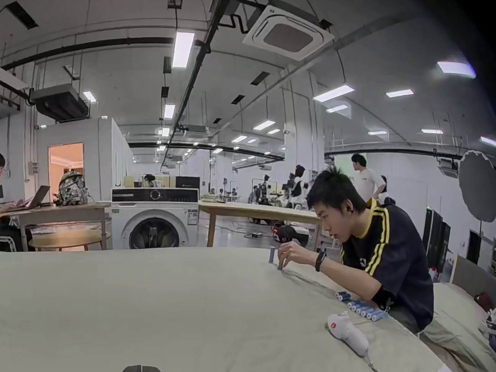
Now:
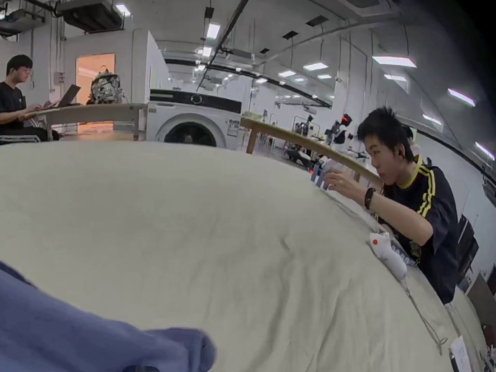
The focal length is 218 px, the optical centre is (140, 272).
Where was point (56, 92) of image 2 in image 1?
[31, 182]
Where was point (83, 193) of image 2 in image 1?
[47, 342]
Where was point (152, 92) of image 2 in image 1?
[114, 191]
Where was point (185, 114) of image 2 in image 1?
[146, 210]
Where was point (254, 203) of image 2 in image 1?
[206, 328]
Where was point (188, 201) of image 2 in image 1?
[141, 344]
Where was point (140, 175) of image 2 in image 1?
[99, 311]
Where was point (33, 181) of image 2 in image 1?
[4, 320]
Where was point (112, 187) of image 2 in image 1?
[72, 332]
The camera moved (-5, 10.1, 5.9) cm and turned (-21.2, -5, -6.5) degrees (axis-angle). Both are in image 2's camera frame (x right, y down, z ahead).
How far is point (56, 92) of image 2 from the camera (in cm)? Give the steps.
Same point in image 1: (31, 182)
Lens distortion: too large to triangulate
Depth by eye ≈ 429.7 cm
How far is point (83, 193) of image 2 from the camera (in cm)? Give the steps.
Same point in image 1: (47, 342)
Lens distortion: too large to triangulate
Depth by eye ≈ 34.9 cm
